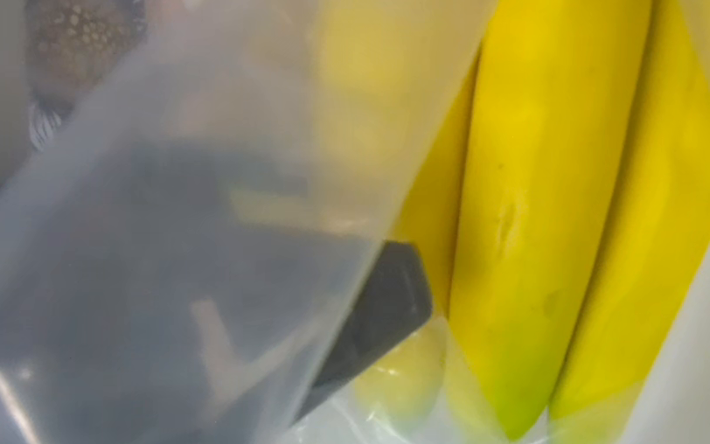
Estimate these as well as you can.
Query: For this image, is the camera closer to the spot at pixel (462, 222) or not, when compared with the spot at pixel (373, 315)?
Result: No.
Query: Depth reading at the spot at pixel (546, 168)? Use mm. Roughly is fine. Digits only.
Result: 138
Query: How far away does the spot at pixel (561, 247) sit from the point where this was shot? Use mm. Roughly is fine. Digits only.
Result: 143
Query: Could you estimate how far the spot at pixel (337, 383) is from the camera? Use mm. Roughly is fine. Digits only.
Result: 129
Query: What's the depth of the spot at pixel (553, 100) in this frame? Use mm. Roughly is fine. Digits only.
Result: 133
Query: What's the depth of the spot at pixel (484, 142) in this frame? Use mm. Roughly is fine. Digits only.
Result: 145
